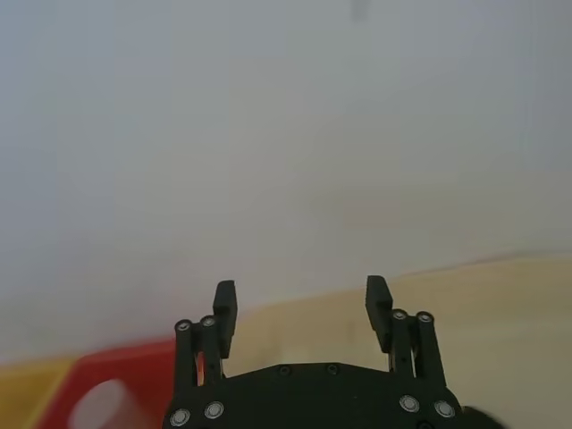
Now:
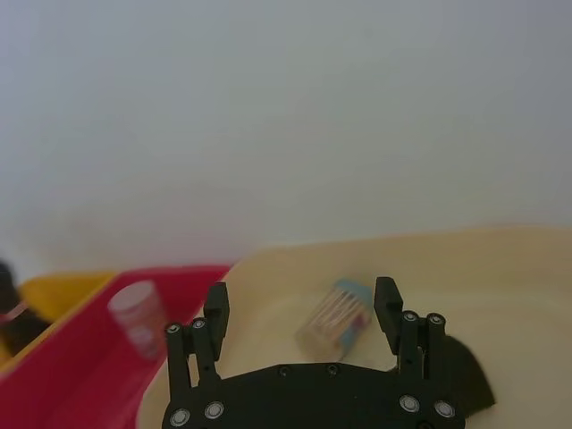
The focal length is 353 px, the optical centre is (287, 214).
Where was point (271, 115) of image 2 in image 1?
[228, 174]
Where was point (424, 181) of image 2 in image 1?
[422, 226]
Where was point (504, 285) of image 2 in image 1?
[512, 317]
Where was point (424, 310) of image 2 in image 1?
hidden
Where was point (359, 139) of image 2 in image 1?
[342, 191]
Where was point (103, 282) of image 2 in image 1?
[53, 380]
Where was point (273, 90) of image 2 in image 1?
[226, 146]
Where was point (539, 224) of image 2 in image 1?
[548, 257]
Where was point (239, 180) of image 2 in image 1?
[200, 246]
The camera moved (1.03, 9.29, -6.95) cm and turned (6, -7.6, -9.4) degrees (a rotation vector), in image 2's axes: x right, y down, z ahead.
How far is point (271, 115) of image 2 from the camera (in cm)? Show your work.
Same point in image 1: (228, 174)
Lens distortion: small
With the camera's turn undone = (228, 174) rotated by (-6, 7.6, 9.4) degrees = (280, 206)
Parallax in y = 206 − 115 = 91 px
Pixels from centre = 206 − 214 = -8 px
Depth = (focal length × move down − pixels from centre × move ahead) ÷ parallax = (353 × 9.29 − (-8) × (-6.95)) ÷ 91 = (3279.37 − 55.6) ÷ 91 = 3223.77 ÷ 91 = 35.4 cm
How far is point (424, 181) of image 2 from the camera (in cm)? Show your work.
Same point in image 1: (422, 226)
Lens distortion: small
With the camera's turn undone = (422, 226) rotated by (-6, 7.6, 9.4) degrees = (474, 293)
Parallax in y = 293 − 181 = 112 px
Pixels from centre = 293 − 214 = 79 px
Depth = (focal length × move down − pixels from centre × move ahead) ÷ parallax = (353 × 9.29 − 79 × (-6.95)) ÷ 112 = (3279.37 − (-549.05)) ÷ 112 = 3828.42 ÷ 112 = 34.2 cm
